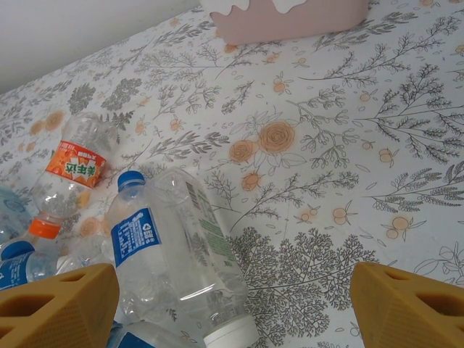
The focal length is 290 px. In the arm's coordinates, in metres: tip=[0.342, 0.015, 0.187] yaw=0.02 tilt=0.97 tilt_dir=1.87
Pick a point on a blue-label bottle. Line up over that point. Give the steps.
Blue-label bottle: pixel (136, 238)
Where the gripper would land: (311, 297)
Error right in the picture ≈ -0.137 m
Error up in the picture ≈ 0.049 m
Picture right, in the arm's axes = (cos(yaw), sin(yaw)) = (cos(0.02), sin(0.02)) = (1.000, 0.020)
Picture up, in the arm's axes = (-sin(yaw), cos(yaw)) = (-0.020, 1.000)
Move = error right · picture right + error up · picture up = -0.137 · (1.000, 0.020) + 0.049 · (-0.020, 1.000) = (-0.138, 0.046) m
New position = tip + move = (0.342, 0.015) + (-0.138, 0.046) = (0.204, 0.061) m
Distance to move = √((-0.138)² + 0.046²) = 0.145 m
Lined up to begin with (within 0.02 m)? 0.145 ≥ 0.02, so no
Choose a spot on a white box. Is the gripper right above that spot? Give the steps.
White box: pixel (289, 15)
Where the gripper would land: (311, 297)
Error right in the picture ≈ 0.019 m, after correcting for the viewing angle (in raw pixels, the point is left of the landing spot)
Error up in the picture ≈ 0.285 m
Picture right, in the arm's axes = (cos(yaw), sin(yaw)) = (cos(0.02), sin(0.02)) = (1.000, 0.020)
Picture up, in the arm's axes = (-sin(yaw), cos(yaw)) = (-0.020, 1.000)
Move = error right · picture right + error up · picture up = 0.019 · (1.000, 0.020) + 0.285 · (-0.020, 1.000) = (0.013, 0.285) m
New position = tip + move = (0.342, 0.015) + (0.013, 0.285) = (0.355, 0.300) m
Distance to move = √(0.013² + 0.285²) = 0.285 m
Lined up (within 0.02 m)? 0.285 ≥ 0.02, so no
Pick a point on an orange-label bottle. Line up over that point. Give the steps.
Orange-label bottle: pixel (72, 163)
Where the gripper would land: (311, 297)
Error right in the picture ≈ -0.248 m
Error up in the picture ≈ 0.147 m
Picture right, in the arm's axes = (cos(yaw), sin(yaw)) = (cos(0.02), sin(0.02)) = (1.000, 0.020)
Picture up, in the arm's axes = (-sin(yaw), cos(yaw)) = (-0.020, 1.000)
Move = error right · picture right + error up · picture up = -0.248 · (1.000, 0.020) + 0.147 · (-0.020, 1.000) = (-0.251, 0.142) m
New position = tip + move = (0.342, 0.015) + (-0.251, 0.142) = (0.091, 0.157) m
Distance to move = √((-0.251)² + 0.142²) = 0.288 m
Lined up to begin with (within 0.02 m)? 0.288 ≥ 0.02, so no
